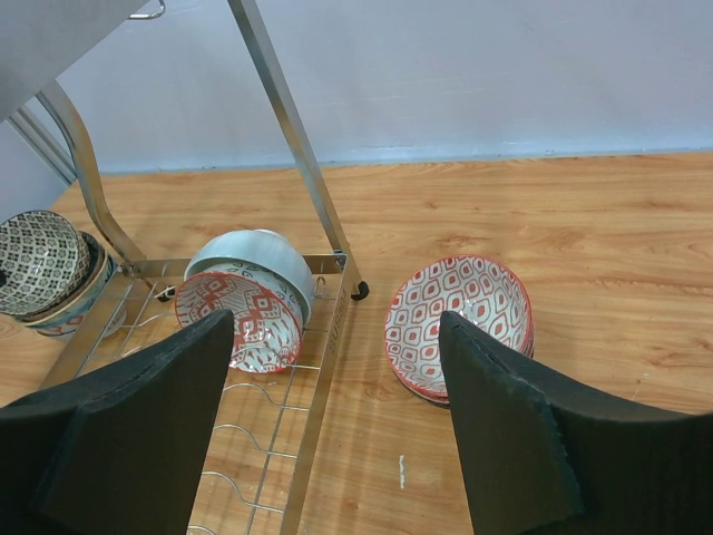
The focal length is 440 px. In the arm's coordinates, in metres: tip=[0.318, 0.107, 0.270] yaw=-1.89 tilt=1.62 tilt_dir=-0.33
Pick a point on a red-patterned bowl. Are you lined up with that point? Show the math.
Red-patterned bowl: pixel (474, 287)
Where the gripper would land if lowered straight down: (422, 514)
Gap right in the picture ≈ 0.069 m
Gap up in the picture ≈ 0.154 m
Picture right, in the arm's axes = (cos(yaw), sin(yaw)) = (cos(-1.89), sin(-1.89)) = (-0.314, -0.949)
Picture up, in the arm's axes = (-sin(yaw), cos(yaw)) = (0.949, -0.314)
Move = gap right × picture right + gap up × picture up = 0.069 × (-0.314, -0.949) + 0.154 × (0.949, -0.314) = (0.124, -0.114) m
New position = tip + move = (0.318, 0.107) + (0.124, -0.114) = (0.442, -0.007) m
Length of the move = √(0.124² + (-0.114)²) = 0.168 m
Lined up (within 0.02 m)? 0.168 ≥ 0.02, so no
